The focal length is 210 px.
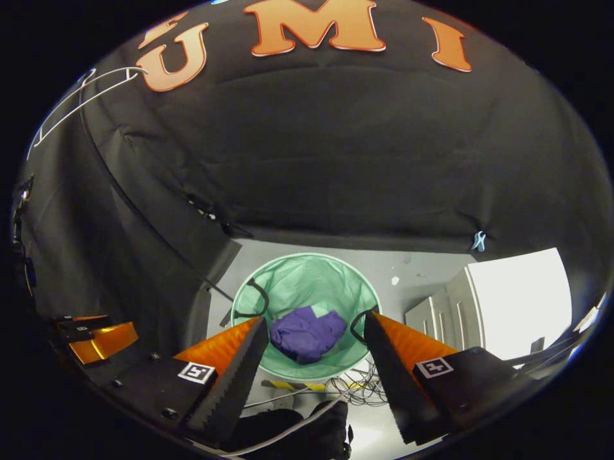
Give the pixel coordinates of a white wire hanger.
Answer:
(81, 96)

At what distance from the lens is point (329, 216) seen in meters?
0.895

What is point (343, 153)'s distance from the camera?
0.619 meters

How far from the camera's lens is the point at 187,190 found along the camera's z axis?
0.800m

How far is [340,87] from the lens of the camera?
42.9cm

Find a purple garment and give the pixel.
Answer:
(306, 333)

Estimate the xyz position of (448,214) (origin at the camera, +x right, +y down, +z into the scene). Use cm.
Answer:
(65.6, -8.8, 78.5)

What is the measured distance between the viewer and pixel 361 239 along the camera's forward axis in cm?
100.8

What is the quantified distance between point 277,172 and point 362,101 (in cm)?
40.6

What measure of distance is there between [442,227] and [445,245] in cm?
17.1

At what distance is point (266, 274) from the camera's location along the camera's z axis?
1.747 feet

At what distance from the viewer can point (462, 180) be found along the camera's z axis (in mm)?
626

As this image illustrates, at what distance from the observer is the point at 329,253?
1028mm

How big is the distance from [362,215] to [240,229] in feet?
2.015

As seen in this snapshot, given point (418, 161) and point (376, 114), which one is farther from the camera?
point (418, 161)

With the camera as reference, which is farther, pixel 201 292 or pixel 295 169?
pixel 201 292

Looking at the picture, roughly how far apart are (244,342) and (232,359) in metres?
0.021

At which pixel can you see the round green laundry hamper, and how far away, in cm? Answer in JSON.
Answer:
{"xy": [308, 278], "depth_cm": 61.5}

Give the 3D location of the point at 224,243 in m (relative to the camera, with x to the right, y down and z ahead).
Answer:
(-0.424, 0.074, 0.994)

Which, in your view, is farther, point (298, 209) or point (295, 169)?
point (298, 209)
